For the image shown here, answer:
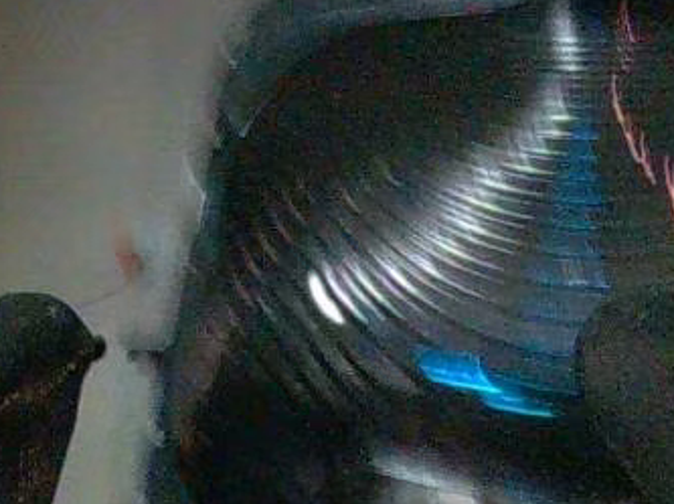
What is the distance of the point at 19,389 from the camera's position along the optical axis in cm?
7.9

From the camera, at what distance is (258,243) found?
517mm

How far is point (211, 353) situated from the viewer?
0.503 m

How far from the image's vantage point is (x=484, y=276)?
0.510 m

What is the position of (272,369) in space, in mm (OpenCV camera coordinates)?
(-40, 72, 500)

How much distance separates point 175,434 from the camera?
494 millimetres

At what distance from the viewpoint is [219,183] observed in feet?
1.724

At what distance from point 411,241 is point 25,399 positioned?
445 mm

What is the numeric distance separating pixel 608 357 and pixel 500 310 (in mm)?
413

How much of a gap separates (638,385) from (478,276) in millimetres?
425

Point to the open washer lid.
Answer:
(480, 205)

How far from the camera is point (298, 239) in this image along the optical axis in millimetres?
518

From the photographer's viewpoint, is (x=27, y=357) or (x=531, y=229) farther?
(x=531, y=229)

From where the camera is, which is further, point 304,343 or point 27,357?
point 304,343

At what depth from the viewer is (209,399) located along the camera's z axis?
49.7cm

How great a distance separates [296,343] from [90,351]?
0.409 meters

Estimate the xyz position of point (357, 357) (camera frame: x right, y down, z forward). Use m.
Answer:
(0.012, 0.064, 0.499)
